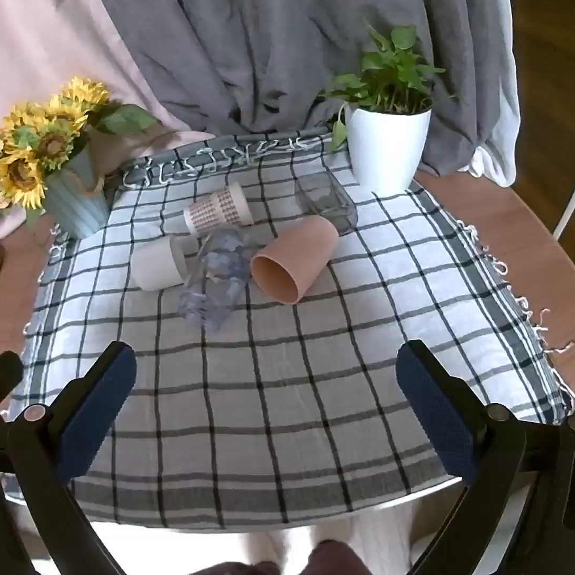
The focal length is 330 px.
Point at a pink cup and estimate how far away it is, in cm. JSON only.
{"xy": [295, 258], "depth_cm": 36.7}
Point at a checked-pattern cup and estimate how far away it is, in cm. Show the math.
Position in the image: (220, 209)
Endpoints: (186, 224), (247, 201)
Apparent span = sqrt((247 - 186)^2 + (224 - 201)^2) = 65 px
True span: about 9.7 cm
Depth = focal length * true span / apparent span = 330 * 9.7 / 65 = 49.2 cm
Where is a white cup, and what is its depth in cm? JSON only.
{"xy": [158, 264], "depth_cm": 40.5}
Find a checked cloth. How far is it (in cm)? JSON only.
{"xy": [261, 390], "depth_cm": 32.9}
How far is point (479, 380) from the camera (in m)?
0.286
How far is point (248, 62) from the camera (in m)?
0.511
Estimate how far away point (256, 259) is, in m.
0.395
